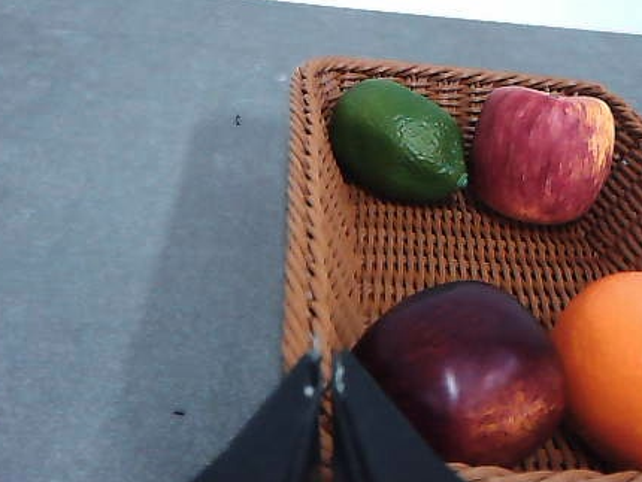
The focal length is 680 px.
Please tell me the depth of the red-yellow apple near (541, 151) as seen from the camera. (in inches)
around 12.9 in
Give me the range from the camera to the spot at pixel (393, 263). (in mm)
around 331 mm
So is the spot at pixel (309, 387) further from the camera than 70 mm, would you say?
yes
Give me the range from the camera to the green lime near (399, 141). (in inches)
around 13.6 in
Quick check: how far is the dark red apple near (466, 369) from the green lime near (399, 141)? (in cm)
around 17.1 cm
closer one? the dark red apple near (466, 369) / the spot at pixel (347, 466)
the spot at pixel (347, 466)
